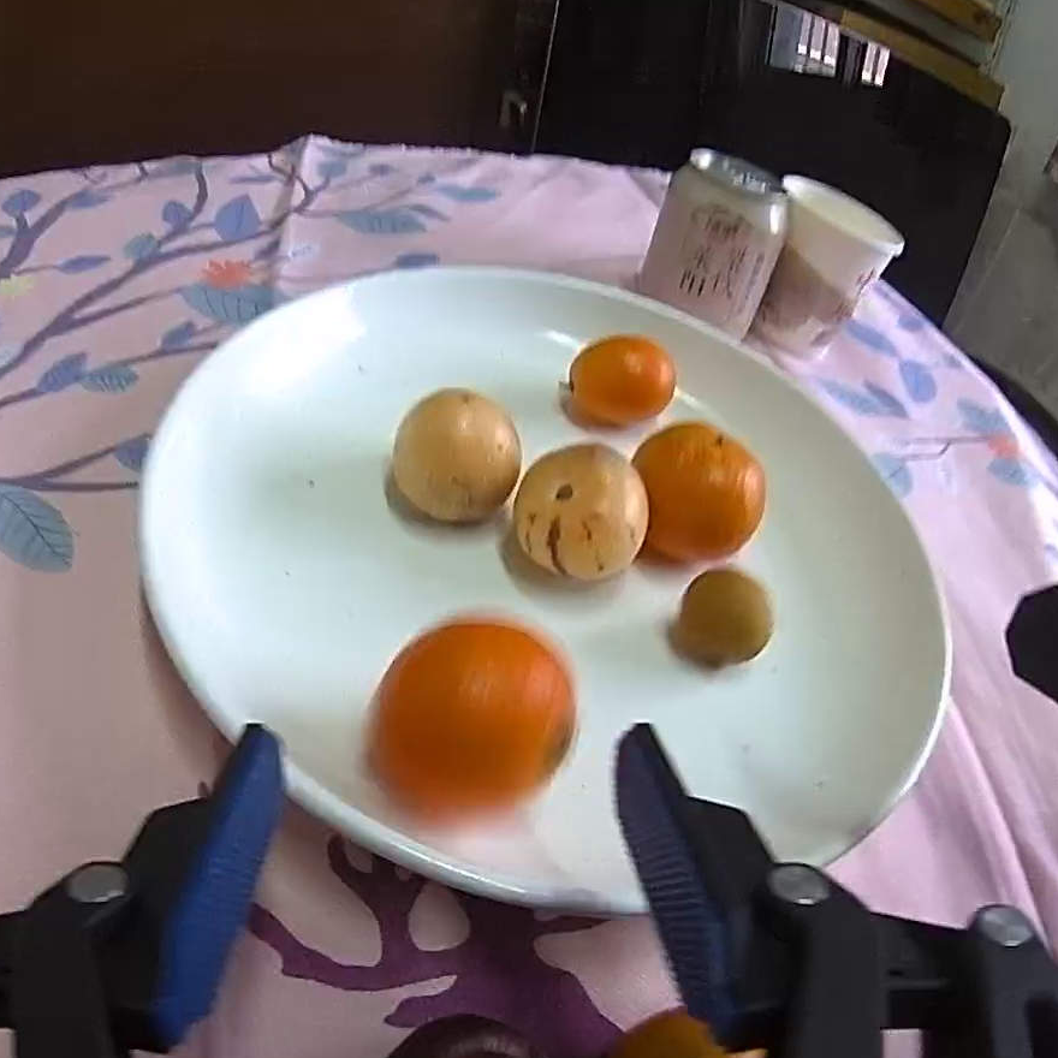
<question>In a left-to-right mirrored copy of this picture, which half holds the pink can at [712, 241]: right or left? Format: JSON</question>
<answer>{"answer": "left"}</answer>
<question>Is the paper cup at [828, 262] closer to the image's left edge than to its right edge? Format: JSON</question>
<answer>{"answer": "no"}</answer>
<question>If this photo were mirrored by mistake, on which side of the pink can at [712, 241] would the blurred orange at [471, 715] appear, right or left? Format: JSON</question>
<answer>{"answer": "right"}</answer>
<question>If the blurred orange at [471, 715] drifted to the right in the image, would it gain clearance from the paper cup at [828, 262]? Format: JSON</question>
<answer>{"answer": "no"}</answer>
<question>If this photo were rotated 180 degrees, which would then sit nearer the bottom edge, the blurred orange at [471, 715] or the paper cup at [828, 262]? Format: JSON</question>
<answer>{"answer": "the paper cup"}</answer>
